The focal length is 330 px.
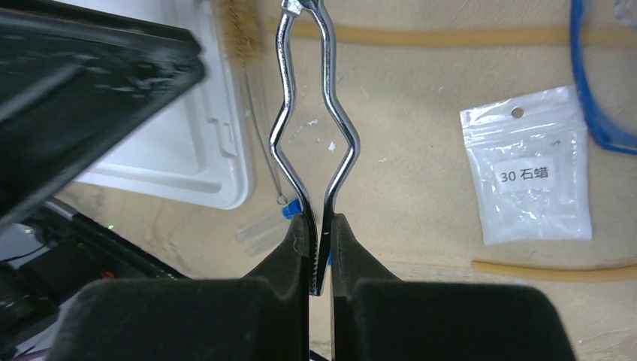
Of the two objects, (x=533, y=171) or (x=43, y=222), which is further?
(x=43, y=222)

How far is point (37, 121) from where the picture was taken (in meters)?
0.10

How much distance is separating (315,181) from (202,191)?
101 millimetres

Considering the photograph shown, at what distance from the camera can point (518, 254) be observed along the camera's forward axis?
0.714ft

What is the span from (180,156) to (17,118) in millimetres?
183

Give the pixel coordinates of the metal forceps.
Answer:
[330, 76]

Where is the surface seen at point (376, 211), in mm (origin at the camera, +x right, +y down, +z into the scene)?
(39, 19, 244)

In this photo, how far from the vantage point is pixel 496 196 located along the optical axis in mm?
204

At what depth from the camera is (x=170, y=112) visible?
0.26 m

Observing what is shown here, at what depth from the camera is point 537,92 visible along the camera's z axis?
174 millimetres

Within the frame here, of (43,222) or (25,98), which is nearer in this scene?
(25,98)

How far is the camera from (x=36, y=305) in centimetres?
33.2

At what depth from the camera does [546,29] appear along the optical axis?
0.16 metres

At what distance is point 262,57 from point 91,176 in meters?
0.24

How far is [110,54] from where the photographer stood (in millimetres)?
97

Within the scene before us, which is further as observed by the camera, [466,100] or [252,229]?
[252,229]

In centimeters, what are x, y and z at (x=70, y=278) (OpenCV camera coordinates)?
(-29.3, 10.7, 37.2)

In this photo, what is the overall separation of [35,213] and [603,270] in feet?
1.94
